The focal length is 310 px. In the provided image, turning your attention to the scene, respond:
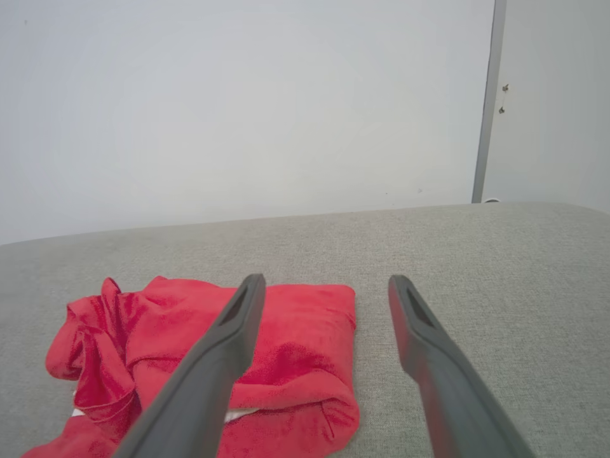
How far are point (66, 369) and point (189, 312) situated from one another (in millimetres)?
95

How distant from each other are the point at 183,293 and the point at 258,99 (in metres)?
0.417

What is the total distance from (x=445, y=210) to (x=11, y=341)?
0.506 meters

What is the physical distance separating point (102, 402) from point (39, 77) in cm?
66.2

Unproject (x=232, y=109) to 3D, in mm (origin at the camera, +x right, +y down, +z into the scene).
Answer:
(-131, -217, 579)

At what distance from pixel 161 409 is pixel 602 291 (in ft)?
1.099

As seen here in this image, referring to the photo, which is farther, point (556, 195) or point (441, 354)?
point (556, 195)

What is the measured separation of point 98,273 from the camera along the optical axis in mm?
397

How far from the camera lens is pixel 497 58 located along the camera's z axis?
47.9 centimetres

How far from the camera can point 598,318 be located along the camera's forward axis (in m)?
0.225

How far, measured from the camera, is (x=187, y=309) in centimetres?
22.7

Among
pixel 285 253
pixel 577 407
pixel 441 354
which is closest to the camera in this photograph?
pixel 441 354

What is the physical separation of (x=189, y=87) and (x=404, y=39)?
0.375 metres

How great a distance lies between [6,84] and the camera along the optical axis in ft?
1.991

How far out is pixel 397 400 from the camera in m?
0.198

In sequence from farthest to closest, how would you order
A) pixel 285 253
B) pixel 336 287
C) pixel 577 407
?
pixel 285 253 → pixel 336 287 → pixel 577 407

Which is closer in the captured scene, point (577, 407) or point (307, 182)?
point (577, 407)

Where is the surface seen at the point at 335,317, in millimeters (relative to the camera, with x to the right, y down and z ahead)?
(22, 63, 224)

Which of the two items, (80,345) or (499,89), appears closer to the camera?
(80,345)

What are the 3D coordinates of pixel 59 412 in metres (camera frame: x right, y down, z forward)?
(-0.183, 0.137, 0.237)

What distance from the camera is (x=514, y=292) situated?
0.260 metres

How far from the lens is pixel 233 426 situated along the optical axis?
182 millimetres

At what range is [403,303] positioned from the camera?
0.295ft
